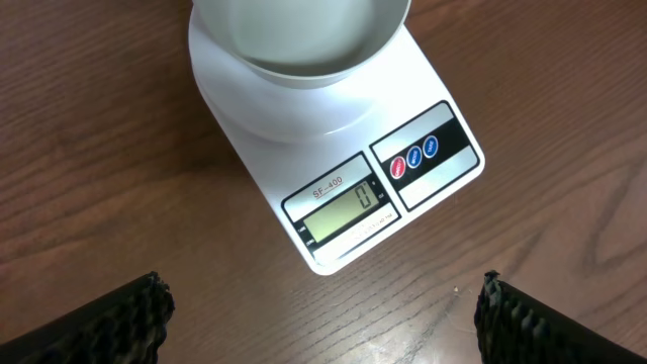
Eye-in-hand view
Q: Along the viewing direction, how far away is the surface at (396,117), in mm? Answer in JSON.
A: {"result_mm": 233}
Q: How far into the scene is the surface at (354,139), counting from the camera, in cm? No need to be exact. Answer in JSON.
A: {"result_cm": 23}
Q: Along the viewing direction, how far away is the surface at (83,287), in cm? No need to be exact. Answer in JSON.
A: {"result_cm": 22}
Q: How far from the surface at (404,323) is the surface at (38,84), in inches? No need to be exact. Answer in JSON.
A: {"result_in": 13}
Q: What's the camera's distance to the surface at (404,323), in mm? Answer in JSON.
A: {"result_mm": 239}
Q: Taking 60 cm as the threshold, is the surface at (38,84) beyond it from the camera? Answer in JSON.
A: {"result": false}
